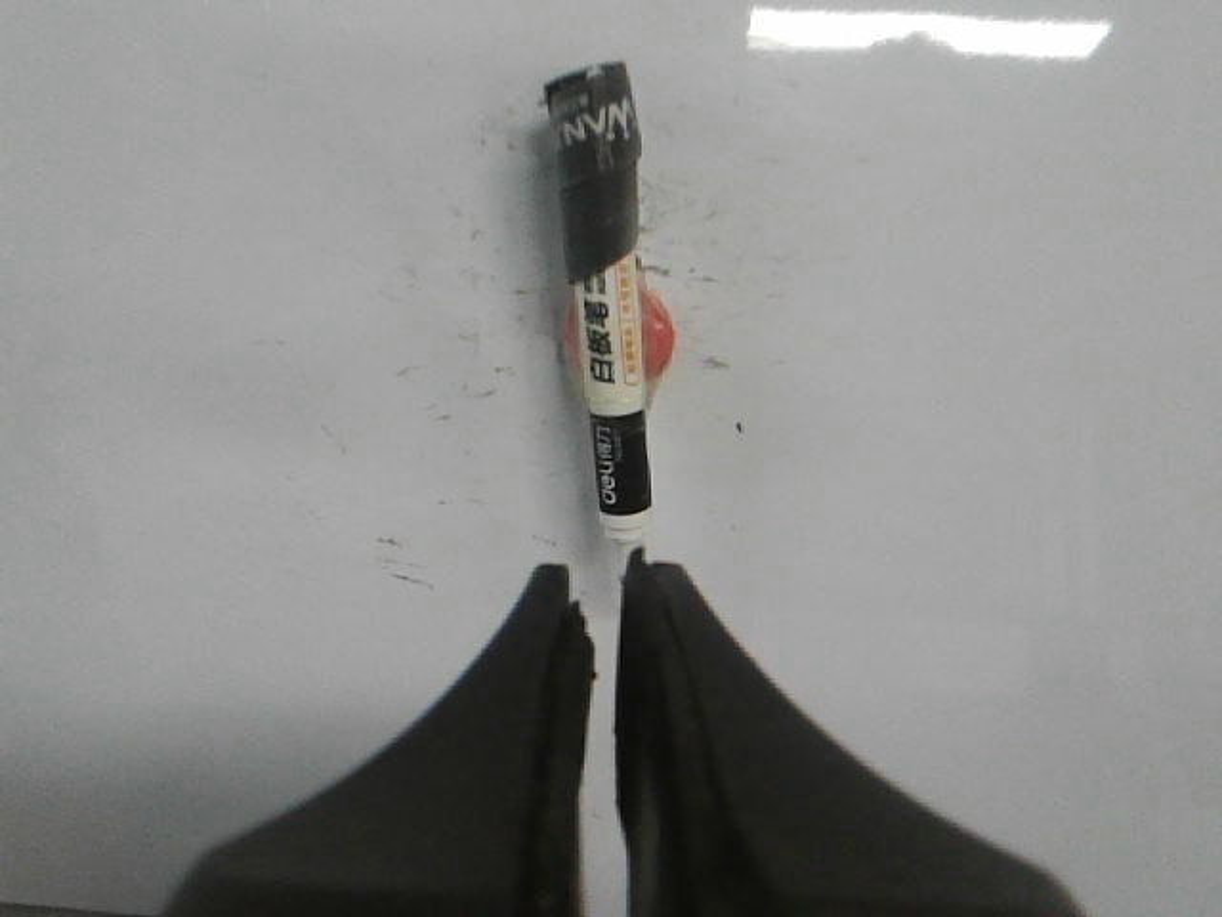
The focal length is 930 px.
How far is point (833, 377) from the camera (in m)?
0.258
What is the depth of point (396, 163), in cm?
24.3
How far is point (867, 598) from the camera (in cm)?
28.4
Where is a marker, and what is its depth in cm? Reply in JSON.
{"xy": [592, 109], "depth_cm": 20.4}
